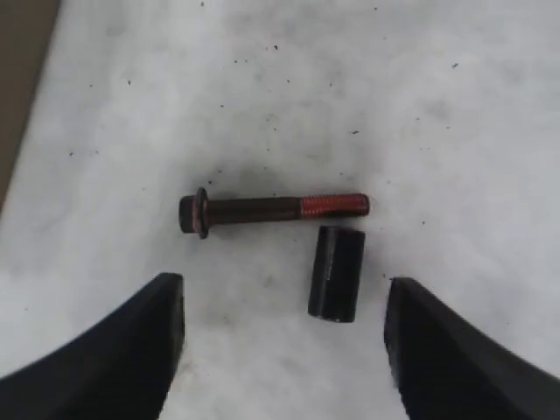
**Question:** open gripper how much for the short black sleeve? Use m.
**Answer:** 0.018 meters.

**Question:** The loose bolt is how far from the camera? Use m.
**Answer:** 0.170 meters.

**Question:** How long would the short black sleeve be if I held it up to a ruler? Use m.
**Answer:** 0.035 meters.

